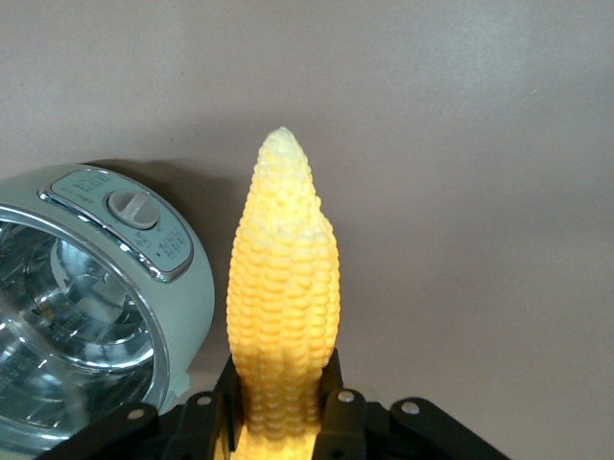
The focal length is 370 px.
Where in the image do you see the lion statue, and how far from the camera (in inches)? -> lion statue not found
How much distance separates the camera from the corn, in inches? -> 4.8
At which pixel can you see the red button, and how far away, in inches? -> not in the image
